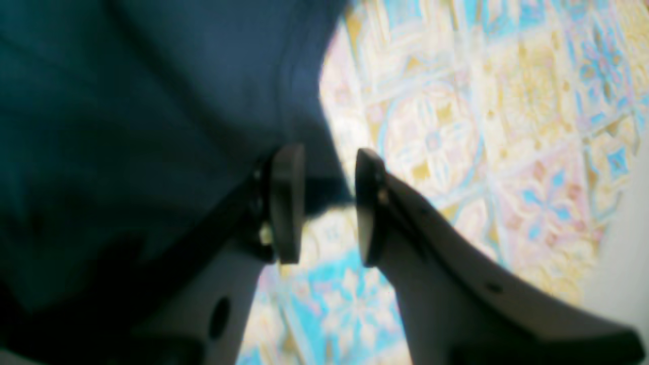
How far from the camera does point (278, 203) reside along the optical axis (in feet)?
0.30

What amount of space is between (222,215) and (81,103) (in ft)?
0.40

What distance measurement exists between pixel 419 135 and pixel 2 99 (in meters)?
0.23

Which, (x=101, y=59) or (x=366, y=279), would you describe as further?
(x=366, y=279)

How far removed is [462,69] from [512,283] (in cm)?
19.2

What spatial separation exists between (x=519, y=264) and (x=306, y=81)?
23.5 cm

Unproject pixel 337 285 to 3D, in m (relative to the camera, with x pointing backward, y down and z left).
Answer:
(-0.199, 0.073, -0.010)

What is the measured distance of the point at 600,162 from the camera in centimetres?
25.0

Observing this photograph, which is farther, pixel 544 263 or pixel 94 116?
pixel 544 263

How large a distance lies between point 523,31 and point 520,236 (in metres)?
0.17

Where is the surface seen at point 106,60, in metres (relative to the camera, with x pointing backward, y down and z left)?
(-0.138, -0.061, 0.109)

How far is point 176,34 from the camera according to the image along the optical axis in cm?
14.0

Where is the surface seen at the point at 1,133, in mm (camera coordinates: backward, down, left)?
(-130, -24, 155)

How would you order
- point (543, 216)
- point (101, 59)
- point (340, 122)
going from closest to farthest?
point (101, 59), point (340, 122), point (543, 216)

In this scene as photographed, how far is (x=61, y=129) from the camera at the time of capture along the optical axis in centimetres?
13.7

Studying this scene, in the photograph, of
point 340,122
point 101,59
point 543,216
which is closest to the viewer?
point 101,59

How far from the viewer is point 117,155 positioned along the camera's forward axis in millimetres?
146

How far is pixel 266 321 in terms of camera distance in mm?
190

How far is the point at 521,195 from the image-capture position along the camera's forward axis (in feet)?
0.76

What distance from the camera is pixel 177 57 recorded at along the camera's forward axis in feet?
0.47

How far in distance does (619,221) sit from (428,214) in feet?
1.06

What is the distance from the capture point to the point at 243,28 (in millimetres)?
149

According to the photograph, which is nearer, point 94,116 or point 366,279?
point 94,116
